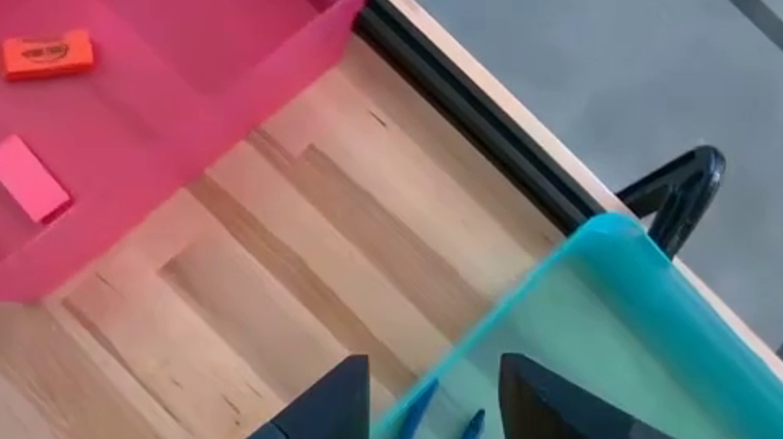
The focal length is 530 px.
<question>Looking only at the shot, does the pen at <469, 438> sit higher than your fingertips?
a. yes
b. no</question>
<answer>b</answer>
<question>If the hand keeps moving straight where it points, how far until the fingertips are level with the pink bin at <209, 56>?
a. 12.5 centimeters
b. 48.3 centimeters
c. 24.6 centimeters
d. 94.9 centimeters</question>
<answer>c</answer>
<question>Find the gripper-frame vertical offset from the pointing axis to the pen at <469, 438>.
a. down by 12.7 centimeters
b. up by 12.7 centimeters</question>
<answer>a</answer>
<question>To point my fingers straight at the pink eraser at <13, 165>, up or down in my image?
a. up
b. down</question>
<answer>a</answer>
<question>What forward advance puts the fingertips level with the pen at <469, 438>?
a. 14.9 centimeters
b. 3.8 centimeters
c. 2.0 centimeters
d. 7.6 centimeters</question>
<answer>a</answer>
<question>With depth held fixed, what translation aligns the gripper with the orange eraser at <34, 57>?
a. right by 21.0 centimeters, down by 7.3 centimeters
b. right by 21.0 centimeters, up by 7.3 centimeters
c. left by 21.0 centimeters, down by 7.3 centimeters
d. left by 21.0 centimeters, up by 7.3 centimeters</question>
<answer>d</answer>
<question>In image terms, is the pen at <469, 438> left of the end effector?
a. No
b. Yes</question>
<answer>a</answer>
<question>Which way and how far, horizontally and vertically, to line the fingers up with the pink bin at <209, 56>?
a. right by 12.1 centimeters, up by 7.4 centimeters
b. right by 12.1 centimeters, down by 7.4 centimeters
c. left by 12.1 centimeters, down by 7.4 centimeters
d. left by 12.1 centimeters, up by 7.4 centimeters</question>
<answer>d</answer>
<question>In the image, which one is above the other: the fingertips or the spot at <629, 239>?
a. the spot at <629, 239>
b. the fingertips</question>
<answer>a</answer>
